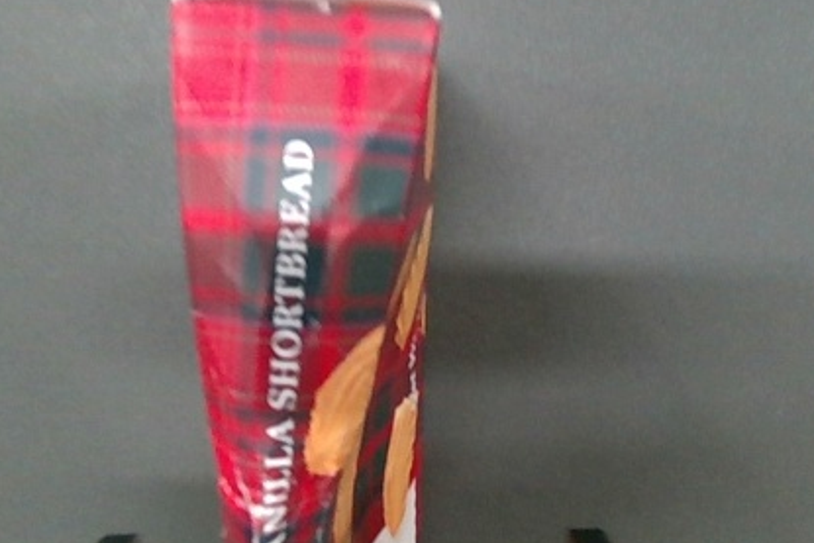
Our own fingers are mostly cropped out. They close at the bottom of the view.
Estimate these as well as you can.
fingertips to the box at (x=312, y=365) - Left: 0 cm, then up: 5 cm, then back: 4 cm
